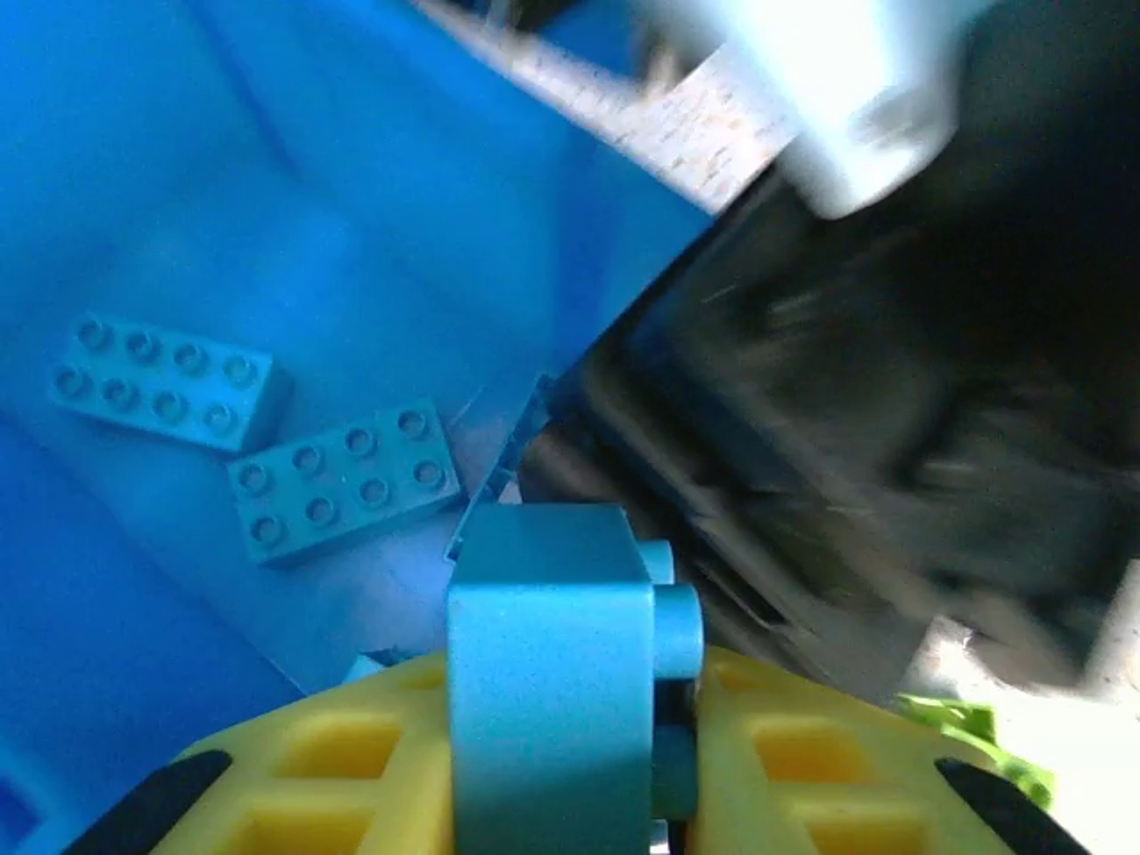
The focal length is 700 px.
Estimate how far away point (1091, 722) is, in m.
0.21
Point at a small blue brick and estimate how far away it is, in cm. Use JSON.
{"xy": [545, 615], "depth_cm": 6.3}
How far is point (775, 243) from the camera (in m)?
0.07
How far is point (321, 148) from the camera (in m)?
0.21
